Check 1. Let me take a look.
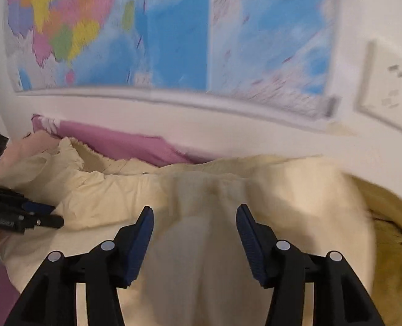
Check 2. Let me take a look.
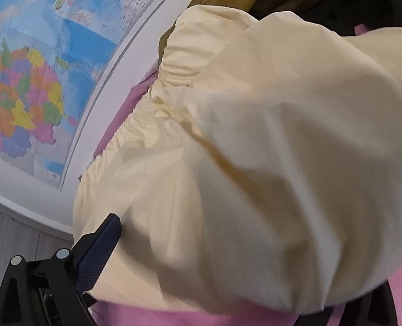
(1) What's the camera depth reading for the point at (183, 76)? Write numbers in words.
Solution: one hundred sixty millimetres
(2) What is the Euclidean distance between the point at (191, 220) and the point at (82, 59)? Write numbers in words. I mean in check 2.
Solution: four hundred twenty-two millimetres
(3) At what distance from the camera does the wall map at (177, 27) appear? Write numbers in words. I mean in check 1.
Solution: one hundred seventy-three millimetres
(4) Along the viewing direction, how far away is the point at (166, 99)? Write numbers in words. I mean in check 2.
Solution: one hundred seventy-six millimetres
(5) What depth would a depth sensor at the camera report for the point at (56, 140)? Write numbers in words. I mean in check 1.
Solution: three hundred forty-two millimetres
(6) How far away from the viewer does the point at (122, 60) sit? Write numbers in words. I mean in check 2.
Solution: three hundred thirty-six millimetres
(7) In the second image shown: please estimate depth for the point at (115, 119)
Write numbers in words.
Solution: four hundred forty millimetres
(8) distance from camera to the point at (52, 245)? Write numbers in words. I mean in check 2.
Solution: one thousand twelve millimetres
